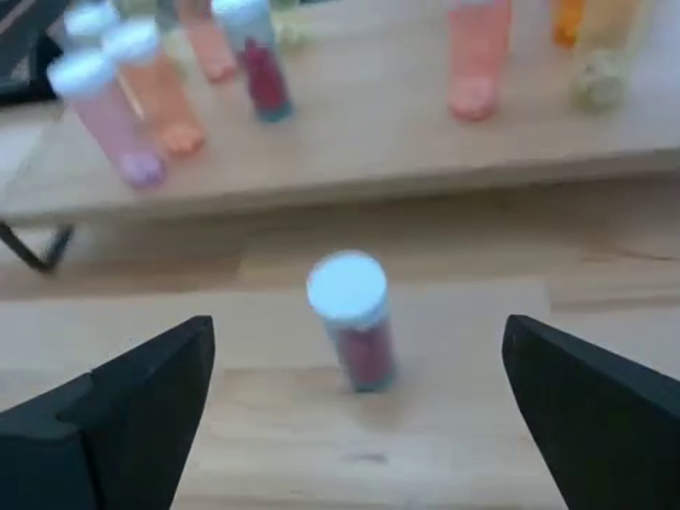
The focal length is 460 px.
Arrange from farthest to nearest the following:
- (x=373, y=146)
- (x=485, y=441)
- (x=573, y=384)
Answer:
(x=373, y=146) → (x=485, y=441) → (x=573, y=384)

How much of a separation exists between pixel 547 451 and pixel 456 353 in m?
0.12

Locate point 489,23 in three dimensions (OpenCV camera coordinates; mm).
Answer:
(61, -95, 194)

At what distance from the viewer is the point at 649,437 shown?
0.225ft

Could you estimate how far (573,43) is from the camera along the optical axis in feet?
0.83

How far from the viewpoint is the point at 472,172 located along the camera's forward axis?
214 mm

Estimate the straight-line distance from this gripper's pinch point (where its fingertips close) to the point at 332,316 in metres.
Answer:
0.05

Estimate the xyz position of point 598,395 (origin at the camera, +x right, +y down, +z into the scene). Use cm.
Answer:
(4.2, 2.3, 7.9)

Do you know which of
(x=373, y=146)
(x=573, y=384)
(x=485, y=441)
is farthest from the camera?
(x=373, y=146)

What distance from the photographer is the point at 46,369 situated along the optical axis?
0.23m

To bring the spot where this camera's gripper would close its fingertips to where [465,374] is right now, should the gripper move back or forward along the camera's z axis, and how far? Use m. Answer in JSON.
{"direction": "forward", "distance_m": 0.093}

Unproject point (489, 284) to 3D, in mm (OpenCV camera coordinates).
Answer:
(71, 14, 229)

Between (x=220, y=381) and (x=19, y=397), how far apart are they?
0.11 meters

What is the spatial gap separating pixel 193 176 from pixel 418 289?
0.423ft

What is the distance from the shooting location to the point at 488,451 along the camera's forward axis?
18.2 centimetres

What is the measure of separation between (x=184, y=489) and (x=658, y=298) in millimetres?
219

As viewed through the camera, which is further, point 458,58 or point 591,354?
point 458,58

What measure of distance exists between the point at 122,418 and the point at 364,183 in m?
0.17

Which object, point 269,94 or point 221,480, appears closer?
point 221,480

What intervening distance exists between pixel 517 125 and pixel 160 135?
0.18m

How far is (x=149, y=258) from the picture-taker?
0.27 meters

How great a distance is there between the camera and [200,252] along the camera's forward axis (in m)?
0.27

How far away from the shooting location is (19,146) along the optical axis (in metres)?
0.38

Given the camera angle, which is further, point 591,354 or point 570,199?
point 570,199

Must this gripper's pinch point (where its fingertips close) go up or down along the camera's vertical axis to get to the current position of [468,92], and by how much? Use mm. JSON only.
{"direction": "up", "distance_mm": 92}

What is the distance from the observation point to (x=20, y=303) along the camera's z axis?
0.873 feet

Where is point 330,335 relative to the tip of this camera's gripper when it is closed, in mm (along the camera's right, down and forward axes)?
(-7, 11, 60)
